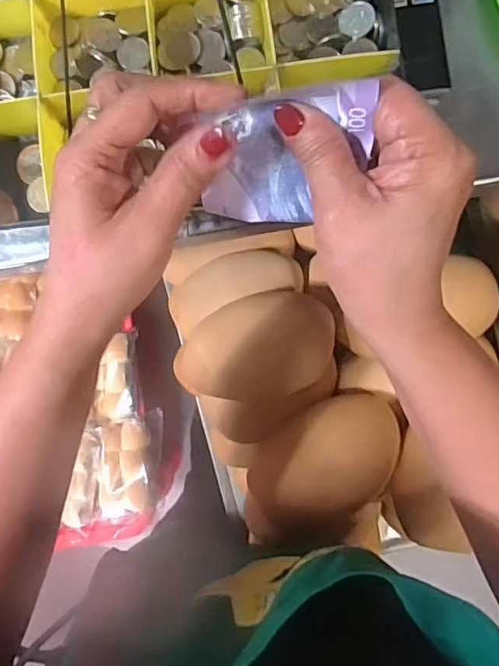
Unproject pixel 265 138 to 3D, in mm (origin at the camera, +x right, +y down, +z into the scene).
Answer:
(7, -92, 250)

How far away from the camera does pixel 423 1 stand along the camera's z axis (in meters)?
0.358

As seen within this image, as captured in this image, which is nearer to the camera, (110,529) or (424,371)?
(424,371)

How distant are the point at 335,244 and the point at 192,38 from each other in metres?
0.210

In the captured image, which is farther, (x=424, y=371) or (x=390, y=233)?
(x=424, y=371)

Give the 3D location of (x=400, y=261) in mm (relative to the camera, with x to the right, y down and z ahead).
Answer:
(60, -31, 231)

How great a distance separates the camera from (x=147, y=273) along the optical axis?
23.1 cm

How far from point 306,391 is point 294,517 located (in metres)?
0.104

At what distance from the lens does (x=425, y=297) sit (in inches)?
9.56

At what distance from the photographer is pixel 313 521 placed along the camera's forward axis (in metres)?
0.489

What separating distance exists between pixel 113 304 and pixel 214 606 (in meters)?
0.177

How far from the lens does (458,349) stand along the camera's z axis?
0.260 m

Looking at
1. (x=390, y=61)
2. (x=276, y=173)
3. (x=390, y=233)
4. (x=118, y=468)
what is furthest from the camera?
(x=118, y=468)

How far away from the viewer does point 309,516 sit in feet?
1.588

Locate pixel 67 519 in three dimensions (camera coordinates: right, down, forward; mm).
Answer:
(-265, 263, 795)

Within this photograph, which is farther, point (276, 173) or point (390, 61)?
point (390, 61)

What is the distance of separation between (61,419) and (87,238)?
96 mm

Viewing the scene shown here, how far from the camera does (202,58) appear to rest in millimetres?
346

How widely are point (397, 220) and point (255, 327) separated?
9.70 inches

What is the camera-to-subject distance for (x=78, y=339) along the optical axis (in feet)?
0.783

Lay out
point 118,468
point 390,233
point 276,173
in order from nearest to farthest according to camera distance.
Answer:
1. point 390,233
2. point 276,173
3. point 118,468

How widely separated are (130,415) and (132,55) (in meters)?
0.573

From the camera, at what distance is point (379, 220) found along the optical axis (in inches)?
8.84
